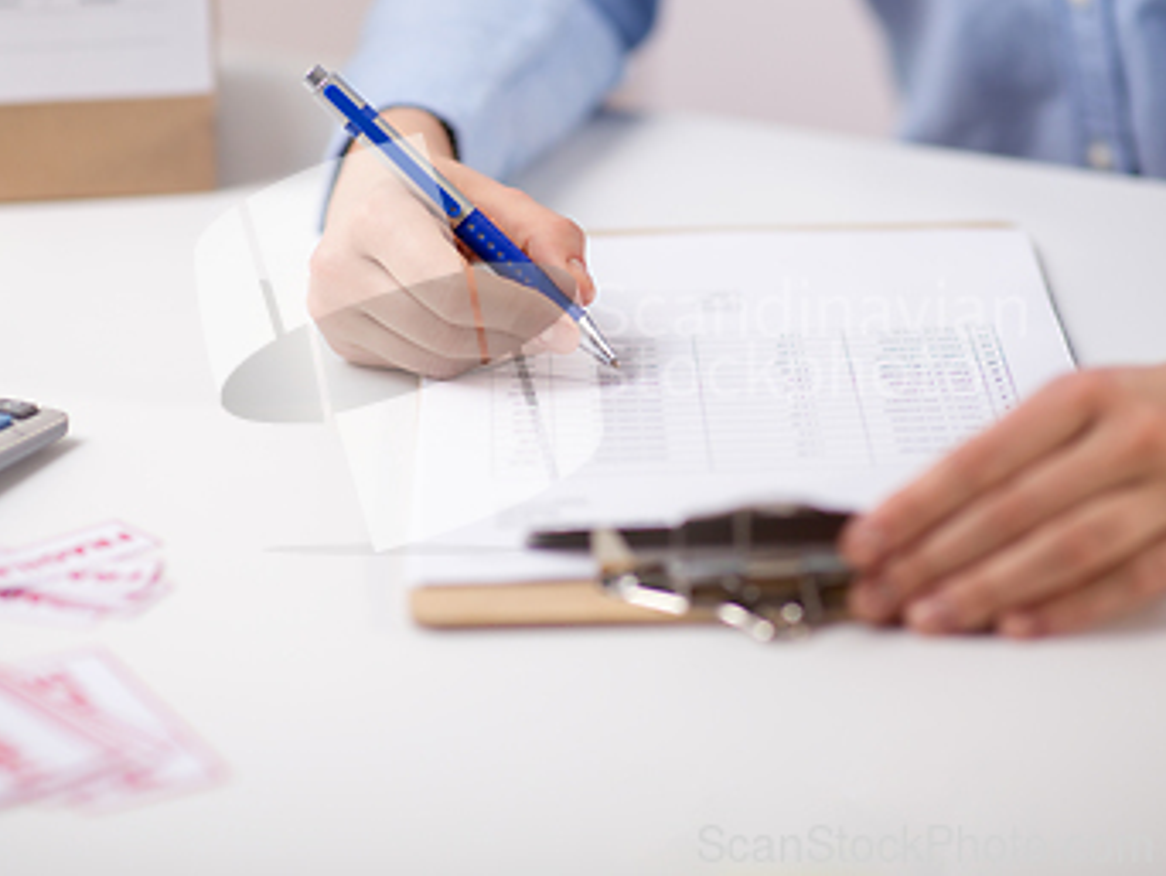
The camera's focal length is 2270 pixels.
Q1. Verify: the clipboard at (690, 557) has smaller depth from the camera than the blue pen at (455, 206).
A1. yes

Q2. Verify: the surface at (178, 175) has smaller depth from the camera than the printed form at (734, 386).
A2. no

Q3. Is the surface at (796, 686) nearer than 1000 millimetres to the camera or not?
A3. yes

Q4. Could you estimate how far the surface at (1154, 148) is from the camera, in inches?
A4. 39.8 inches

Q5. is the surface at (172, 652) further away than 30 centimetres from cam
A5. yes

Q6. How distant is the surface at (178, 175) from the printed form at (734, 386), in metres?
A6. 0.303 metres

